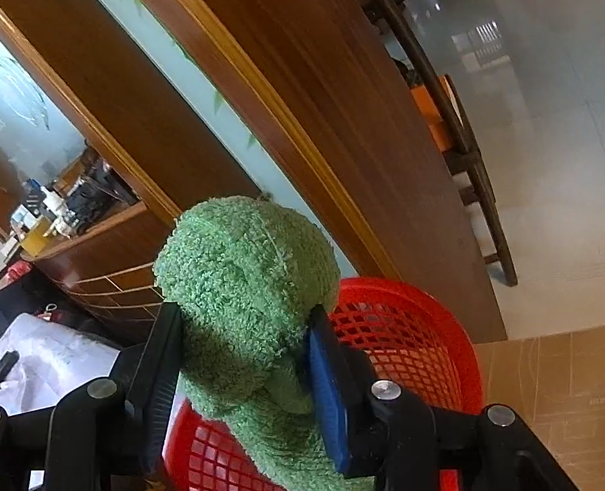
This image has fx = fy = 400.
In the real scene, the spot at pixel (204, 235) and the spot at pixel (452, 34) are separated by 304.4 cm, point to point.
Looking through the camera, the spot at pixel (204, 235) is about 12.6 cm away.
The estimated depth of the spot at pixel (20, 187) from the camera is 114.4 cm.
